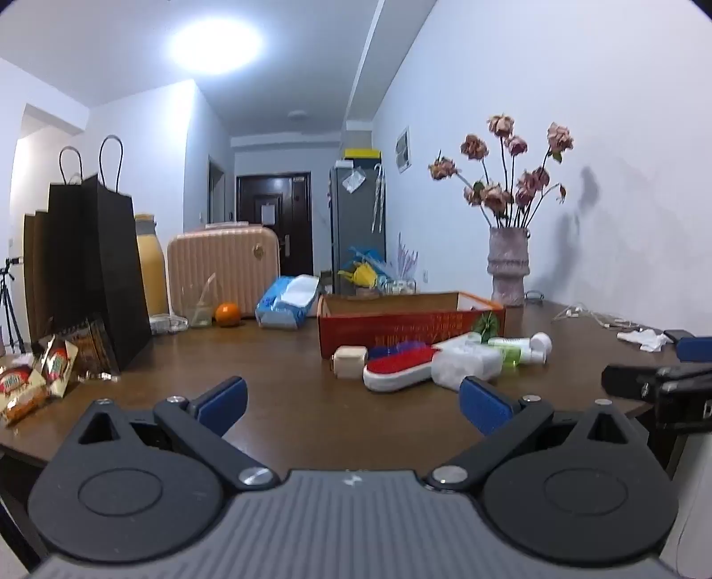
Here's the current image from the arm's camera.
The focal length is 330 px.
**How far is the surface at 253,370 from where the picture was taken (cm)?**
48.2 centimeters

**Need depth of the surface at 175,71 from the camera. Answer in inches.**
89.8 inches

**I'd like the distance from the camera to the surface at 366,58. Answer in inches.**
92.4 inches

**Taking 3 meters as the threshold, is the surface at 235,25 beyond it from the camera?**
no

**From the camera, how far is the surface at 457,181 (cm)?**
173.1 centimeters

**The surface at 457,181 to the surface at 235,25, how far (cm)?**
210.3 centimeters

